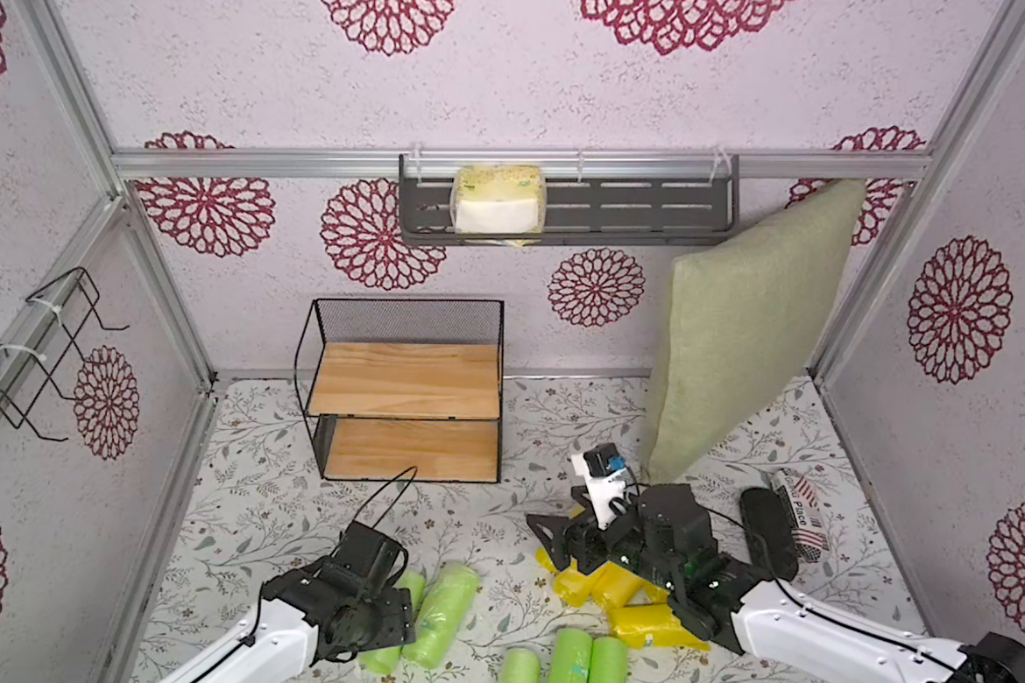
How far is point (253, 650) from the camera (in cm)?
53.4
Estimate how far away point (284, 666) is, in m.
0.555
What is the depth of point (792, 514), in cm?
99.9
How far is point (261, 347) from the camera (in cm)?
123.3
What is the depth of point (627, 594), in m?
0.911
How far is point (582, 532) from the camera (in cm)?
72.8
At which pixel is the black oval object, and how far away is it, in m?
(774, 507), 1.024 m
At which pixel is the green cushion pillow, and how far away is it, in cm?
(747, 306), 85.9 cm
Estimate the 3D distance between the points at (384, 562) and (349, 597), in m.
0.080
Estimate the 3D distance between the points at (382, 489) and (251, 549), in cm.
22.2
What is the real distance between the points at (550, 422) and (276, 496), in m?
0.487
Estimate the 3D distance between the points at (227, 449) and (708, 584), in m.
0.832
